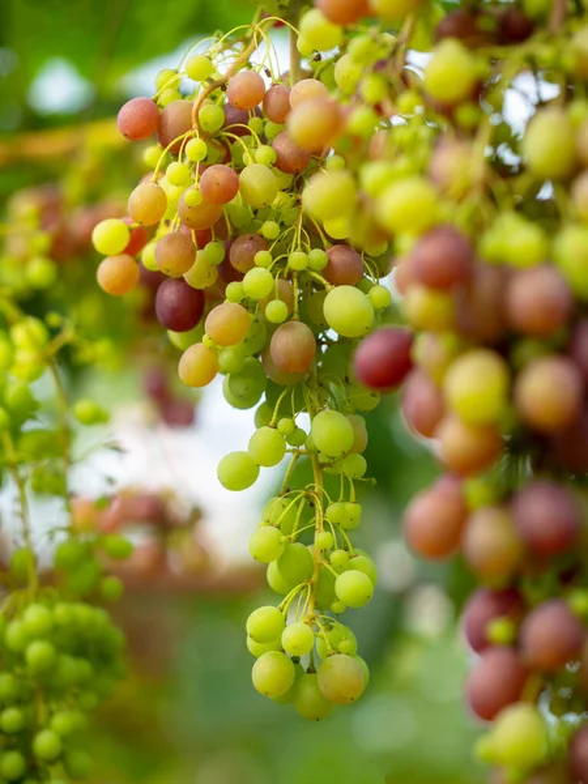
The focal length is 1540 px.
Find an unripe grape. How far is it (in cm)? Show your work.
Location: (273, 673)
Endpoints: (268, 695), (278, 651)
Span in pixels = √((278 - 268)² + (695 - 651)²) = 45 px
True span ≈ 1.4 cm
Depth = focal length × true span / span in pixels = 1540 × 1.4 / 45 = 47.9 cm
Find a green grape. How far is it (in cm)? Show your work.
Location: (451, 72)
Endpoints: (447, 102), (455, 38)
Span in pixels = √((455 - 447)² + (102 - 38)²) = 64 px
True span ≈ 1.6 cm
Depth = focal length × true span / span in pixels = 1540 × 1.6 / 64 = 38.5 cm
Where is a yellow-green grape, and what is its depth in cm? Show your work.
Location: (477, 387)
Endpoints: (477, 425), (478, 349)
Span in pixels = √((478 - 477)² + (425 - 349)²) = 76 px
True span ≈ 1.7 cm
Depth = focal length × true span / span in pixels = 1540 × 1.7 / 76 = 34.4 cm
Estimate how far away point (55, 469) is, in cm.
65.4
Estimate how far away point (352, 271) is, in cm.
48.2
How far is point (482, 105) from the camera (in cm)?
40.1
